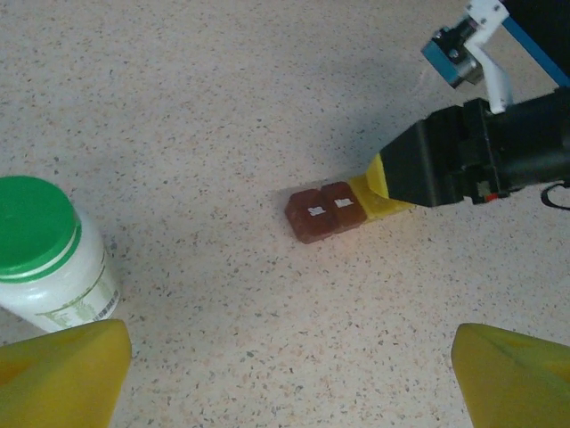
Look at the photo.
Moving the green-capped white bottle at (45, 250) over to the yellow box at (367, 201) requires a horizontal shift in the frame to the right.
the depth move for the green-capped white bottle at (45, 250) to reach the yellow box at (367, 201), relative to the camera, is farther
